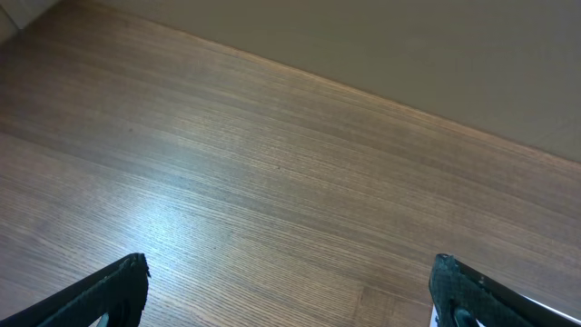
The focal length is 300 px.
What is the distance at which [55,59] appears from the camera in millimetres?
464

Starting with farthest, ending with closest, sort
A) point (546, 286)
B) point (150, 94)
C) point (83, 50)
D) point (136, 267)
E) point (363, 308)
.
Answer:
1. point (83, 50)
2. point (150, 94)
3. point (546, 286)
4. point (363, 308)
5. point (136, 267)

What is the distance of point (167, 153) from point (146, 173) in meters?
0.037

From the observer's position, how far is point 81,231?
0.341 m

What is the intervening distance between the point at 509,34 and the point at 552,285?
11.80 inches

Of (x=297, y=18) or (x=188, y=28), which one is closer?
(x=297, y=18)

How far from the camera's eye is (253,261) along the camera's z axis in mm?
340

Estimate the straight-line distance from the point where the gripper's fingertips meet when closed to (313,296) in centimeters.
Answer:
25.8

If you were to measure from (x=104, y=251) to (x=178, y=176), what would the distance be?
0.117 m

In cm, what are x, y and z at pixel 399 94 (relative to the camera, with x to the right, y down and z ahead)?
(17.0, -10.9, 45.8)

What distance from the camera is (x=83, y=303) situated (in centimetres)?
6.7

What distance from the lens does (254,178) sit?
0.390 meters

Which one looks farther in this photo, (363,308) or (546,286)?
(546,286)

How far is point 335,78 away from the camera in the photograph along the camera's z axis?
0.479m

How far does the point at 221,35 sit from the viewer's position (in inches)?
19.35

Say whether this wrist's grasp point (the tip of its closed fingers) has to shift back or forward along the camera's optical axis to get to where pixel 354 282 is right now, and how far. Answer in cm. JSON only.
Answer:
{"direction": "forward", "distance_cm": 24.1}

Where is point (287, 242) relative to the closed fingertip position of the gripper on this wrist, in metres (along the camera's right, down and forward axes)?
(-0.003, 0.060, 0.258)

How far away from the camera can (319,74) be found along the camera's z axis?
484 mm

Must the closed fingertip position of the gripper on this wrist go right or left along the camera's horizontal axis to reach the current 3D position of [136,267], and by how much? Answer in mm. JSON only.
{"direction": "left", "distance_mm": 46}

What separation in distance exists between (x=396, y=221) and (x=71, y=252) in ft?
1.266

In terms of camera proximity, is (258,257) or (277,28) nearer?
(258,257)

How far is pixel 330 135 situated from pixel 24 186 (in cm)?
40.0

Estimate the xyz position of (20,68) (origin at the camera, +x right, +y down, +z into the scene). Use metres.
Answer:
(-0.416, -0.147, 0.449)

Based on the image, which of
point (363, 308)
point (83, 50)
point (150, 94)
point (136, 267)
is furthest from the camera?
point (83, 50)

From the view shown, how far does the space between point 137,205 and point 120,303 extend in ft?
1.030

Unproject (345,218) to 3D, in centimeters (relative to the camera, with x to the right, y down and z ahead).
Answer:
(6.9, 6.8, 37.2)

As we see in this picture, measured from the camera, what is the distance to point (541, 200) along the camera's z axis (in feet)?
1.323
